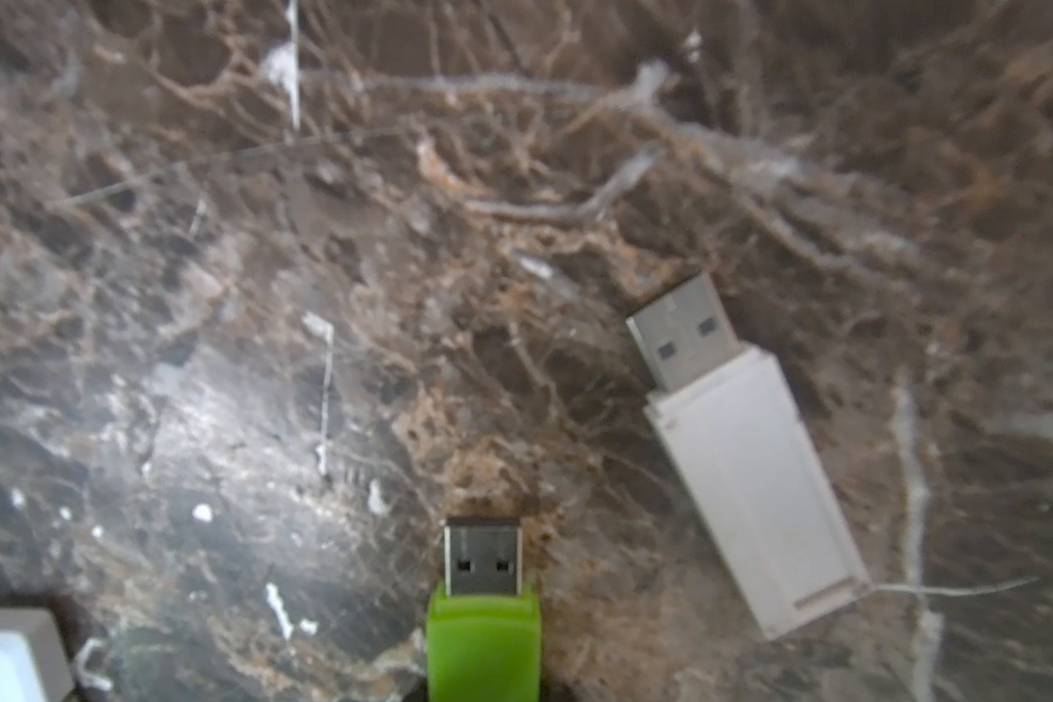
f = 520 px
Which way should the camera pan to bring the white usb drive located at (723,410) to the centre of the view, left or right?
[a] right
[b] left
a
If the image were rotated a full 360 degrees, which side would the white usb drive be on, left or right?
[a] right
[b] left
a
